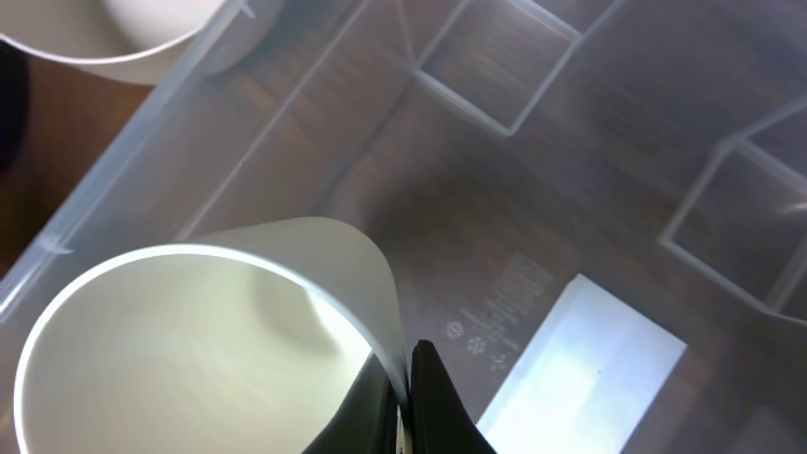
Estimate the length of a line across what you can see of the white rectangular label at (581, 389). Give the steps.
Physical size ≈ 7.2 cm
Edges: (524, 352), (636, 426)
Size in the image = √((636 − 524)² + (426 − 352)²) = 134 px
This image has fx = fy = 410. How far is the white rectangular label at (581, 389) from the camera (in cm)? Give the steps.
Depth = focal length × physical size / size in the image = 410 × 7.2 / 134 = 22.0 cm
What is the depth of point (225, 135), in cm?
13.2
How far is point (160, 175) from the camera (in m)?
0.120
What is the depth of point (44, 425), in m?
0.090
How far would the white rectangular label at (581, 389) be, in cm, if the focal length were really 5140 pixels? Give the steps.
Depth = focal length × physical size / size in the image = 5140 × 7.2 / 134 = 276.2 cm
